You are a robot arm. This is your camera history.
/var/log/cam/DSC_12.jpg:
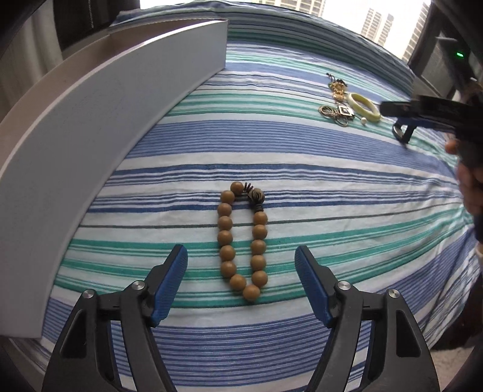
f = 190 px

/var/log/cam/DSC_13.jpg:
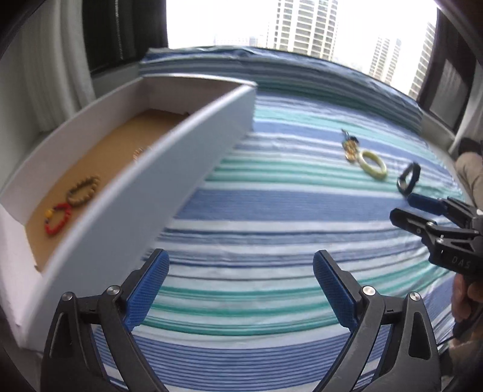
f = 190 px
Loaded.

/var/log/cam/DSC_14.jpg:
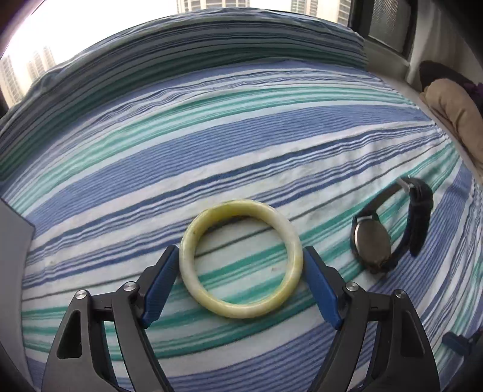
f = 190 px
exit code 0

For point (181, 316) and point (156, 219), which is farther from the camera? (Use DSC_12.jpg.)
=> That's point (156, 219).
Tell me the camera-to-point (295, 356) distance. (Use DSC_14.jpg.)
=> Its depth is about 7.8 cm.
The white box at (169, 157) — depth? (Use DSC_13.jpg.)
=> 17.0 cm.
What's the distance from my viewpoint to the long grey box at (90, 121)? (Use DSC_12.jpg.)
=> I'd estimate 10.2 cm.
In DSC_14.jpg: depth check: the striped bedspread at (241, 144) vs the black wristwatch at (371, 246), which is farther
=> The striped bedspread lies farther out.
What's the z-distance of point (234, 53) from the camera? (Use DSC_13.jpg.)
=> I'd say 43.9 cm.
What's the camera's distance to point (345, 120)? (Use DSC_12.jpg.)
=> 23.2 cm from the camera.
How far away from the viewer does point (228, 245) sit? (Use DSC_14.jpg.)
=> It's about 11.8 cm away.
